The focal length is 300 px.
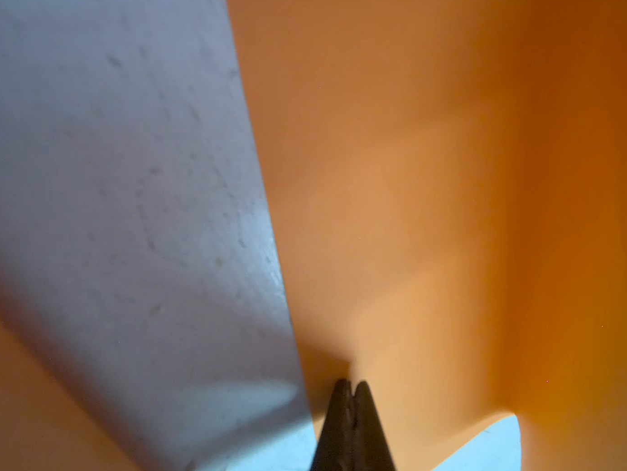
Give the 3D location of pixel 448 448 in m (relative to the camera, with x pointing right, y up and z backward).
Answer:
(0.062, -0.091, -0.135)

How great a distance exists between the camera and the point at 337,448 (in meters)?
0.069

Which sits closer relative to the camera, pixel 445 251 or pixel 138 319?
pixel 138 319

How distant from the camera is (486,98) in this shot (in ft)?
0.215

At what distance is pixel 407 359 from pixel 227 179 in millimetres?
80

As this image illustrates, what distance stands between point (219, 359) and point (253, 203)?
3.7 cm

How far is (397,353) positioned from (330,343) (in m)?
0.027

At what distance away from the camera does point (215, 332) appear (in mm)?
74

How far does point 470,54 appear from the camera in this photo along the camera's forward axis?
0.199 feet

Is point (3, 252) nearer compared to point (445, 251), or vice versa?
point (3, 252)

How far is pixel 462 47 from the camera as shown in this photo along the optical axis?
0.060 m

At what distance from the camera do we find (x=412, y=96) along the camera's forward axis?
6.3 cm

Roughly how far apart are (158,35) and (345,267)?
5.8cm

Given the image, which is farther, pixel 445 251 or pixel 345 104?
pixel 445 251

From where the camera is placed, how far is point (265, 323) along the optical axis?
3.07 inches

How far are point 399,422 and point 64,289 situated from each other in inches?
4.30

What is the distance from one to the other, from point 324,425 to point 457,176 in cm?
6.7

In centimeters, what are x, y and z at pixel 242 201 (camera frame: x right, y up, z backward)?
(-1.4, 0.7, -6.5)

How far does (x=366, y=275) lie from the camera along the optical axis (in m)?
0.083

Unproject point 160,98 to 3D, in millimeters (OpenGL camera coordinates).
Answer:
(-25, 22, -54)

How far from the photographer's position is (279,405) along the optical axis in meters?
0.089
